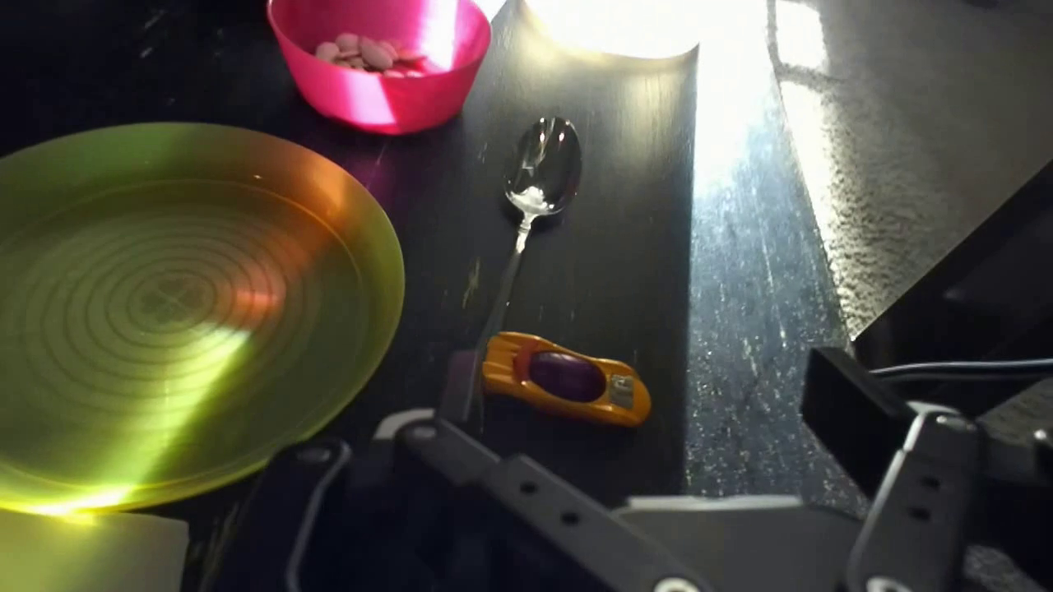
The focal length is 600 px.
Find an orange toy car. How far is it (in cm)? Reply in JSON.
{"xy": [567, 377], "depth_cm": 25.1}
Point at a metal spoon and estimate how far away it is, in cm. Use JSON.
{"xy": [520, 245], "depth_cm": 31.6}
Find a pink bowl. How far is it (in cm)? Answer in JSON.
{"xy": [386, 103], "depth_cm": 32.3}
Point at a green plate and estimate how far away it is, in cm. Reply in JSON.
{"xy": [173, 301], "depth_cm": 25.1}
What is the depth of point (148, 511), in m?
0.205
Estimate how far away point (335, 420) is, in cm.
24.0
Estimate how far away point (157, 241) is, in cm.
26.7
